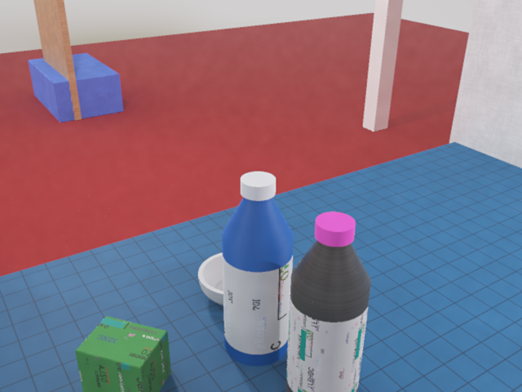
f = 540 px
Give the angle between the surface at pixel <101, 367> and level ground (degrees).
Around 90°
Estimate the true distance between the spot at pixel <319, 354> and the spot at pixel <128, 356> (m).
Around 0.16 m
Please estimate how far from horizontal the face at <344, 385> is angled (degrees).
Around 90°
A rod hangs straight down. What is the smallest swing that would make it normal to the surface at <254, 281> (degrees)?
Around 90°
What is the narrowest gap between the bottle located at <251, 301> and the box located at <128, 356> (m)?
Around 0.06 m
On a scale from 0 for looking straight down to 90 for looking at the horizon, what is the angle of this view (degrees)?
Around 62°
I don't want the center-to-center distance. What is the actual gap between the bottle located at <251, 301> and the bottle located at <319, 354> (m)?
Around 0.02 m
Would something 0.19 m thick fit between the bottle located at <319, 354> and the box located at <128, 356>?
Nope
